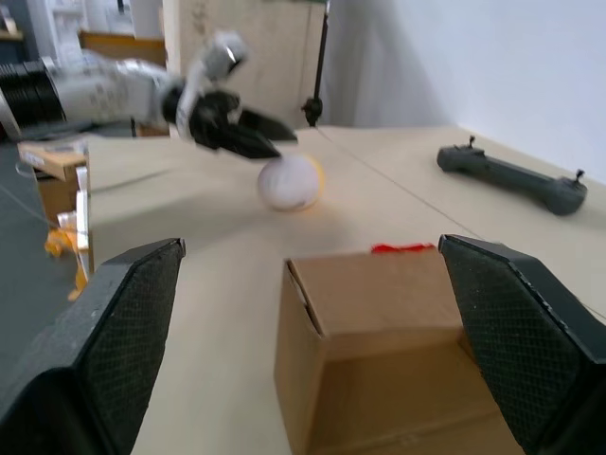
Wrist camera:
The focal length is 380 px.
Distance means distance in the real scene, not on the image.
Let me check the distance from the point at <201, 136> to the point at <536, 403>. Roughly 14.5 inches in a straight line.
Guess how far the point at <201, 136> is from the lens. Roughly 15.1 inches from the viewpoint.
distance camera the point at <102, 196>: Approximately 17.3 inches.
